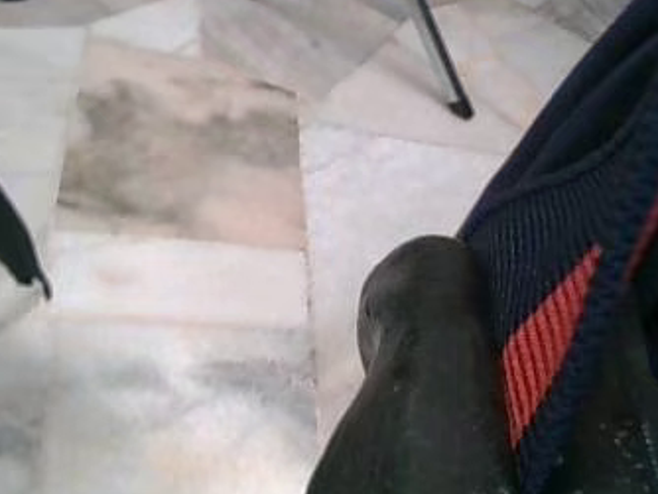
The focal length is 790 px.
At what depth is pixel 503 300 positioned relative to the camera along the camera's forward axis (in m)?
0.076

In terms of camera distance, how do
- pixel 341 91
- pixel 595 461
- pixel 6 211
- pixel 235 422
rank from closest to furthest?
pixel 595 461 < pixel 6 211 < pixel 235 422 < pixel 341 91

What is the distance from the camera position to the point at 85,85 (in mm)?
1131

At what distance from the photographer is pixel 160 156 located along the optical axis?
3.447 ft

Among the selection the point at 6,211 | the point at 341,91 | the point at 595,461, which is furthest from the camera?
the point at 341,91

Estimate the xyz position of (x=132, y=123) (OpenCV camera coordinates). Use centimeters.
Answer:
(-25.8, -16.5, 108.7)

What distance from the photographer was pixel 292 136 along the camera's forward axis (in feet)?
3.537

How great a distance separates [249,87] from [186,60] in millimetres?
107

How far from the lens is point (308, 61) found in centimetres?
117.2

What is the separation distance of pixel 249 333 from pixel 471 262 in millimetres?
821

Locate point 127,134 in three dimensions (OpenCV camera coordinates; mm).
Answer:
(-262, -147, 1074)

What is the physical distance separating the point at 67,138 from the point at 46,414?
15.41 inches

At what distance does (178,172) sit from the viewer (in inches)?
40.73

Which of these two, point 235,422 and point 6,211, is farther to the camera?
point 235,422

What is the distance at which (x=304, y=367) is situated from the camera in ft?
2.857

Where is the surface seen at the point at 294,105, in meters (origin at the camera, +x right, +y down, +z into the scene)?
(-0.046, -0.197, 1.116)

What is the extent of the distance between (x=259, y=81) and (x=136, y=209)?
0.275m

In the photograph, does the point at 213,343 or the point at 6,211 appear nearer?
the point at 6,211

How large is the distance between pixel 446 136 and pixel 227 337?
16.60 inches

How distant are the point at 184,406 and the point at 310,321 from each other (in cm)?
16.5

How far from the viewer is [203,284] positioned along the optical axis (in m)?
0.932

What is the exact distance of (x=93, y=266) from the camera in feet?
3.099
